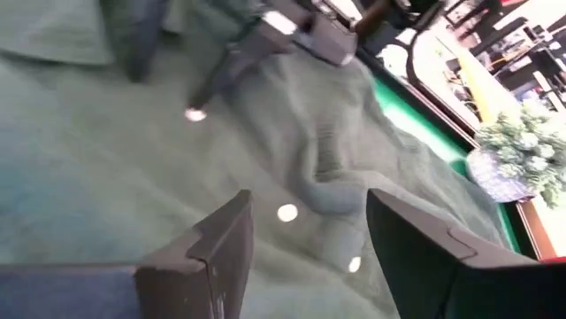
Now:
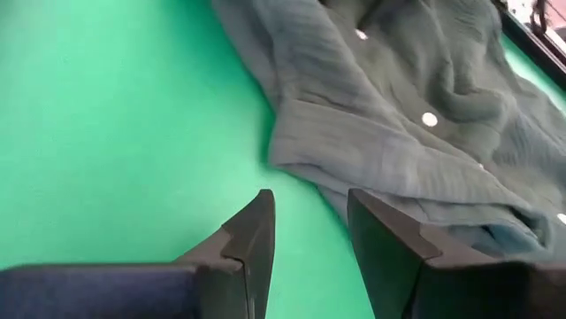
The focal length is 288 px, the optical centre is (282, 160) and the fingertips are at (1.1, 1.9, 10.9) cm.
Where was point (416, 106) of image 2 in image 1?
[271, 199]
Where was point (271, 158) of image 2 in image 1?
out of view
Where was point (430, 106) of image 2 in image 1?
[289, 195]
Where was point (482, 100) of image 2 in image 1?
[343, 190]
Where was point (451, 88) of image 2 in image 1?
[312, 174]
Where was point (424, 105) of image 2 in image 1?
[282, 195]
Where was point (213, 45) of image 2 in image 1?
out of view
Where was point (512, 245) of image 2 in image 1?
out of view
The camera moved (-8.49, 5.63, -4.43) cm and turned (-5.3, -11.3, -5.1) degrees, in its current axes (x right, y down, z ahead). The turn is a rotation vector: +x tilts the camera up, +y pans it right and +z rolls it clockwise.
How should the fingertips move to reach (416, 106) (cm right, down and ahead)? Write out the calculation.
Match in image 1: (271, 199)
Lens distortion: small
With the camera's turn undone = (271, 199) rotated by (5.3, 11.3, 5.1) degrees = (326, 174)
Shift in x = 326 − 416 = -90 px
Pixels from centre = 326 − 282 = 44 px
Depth = (focal length × move right − pixels from centre × move ahead) / shift = (288 × (-8.49) − 44 × (-4.43)) / (-90) = (-2445.12 − (-194.92)) / (-90) = -2250.2 / (-90) = 25.0 cm
Right of the camera = (x − centre x) × depth / focal length = (416 − 282) × 25.0 / 288 = 11.6 cm
Down from the camera = (y − centre y) × depth / focal length = (106 − 160) × 25.0 / 288 = -4.7 cm
Offset = (right, down, depth) − fingertips = (11.6, -4.7, 25.0) − (1.1, 1.9, 10.9) = (10.5, -6.6, 14.1) cm
Would the fingertips close on that exact spot? no
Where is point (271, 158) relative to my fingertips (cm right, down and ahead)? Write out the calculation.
Match in image 1: out of view, so can't triangulate
Depth by eye ≈ 16.8 cm
Right of the camera = (x − centre x) × depth / focal length = (271 − 282) × 16.8 / 288 = -0.6 cm
Down from the camera = (y − centre y) × depth / focal length = (158 − 160) × 16.8 / 288 = -0.1 cm
Offset = (right, down, depth) − fingertips = (-0.6, -0.1, 16.8) − (1.1, 1.9, 10.9) = (-1.7, -2.0, 5.9) cm
Would the fingertips close on that exact spot? no
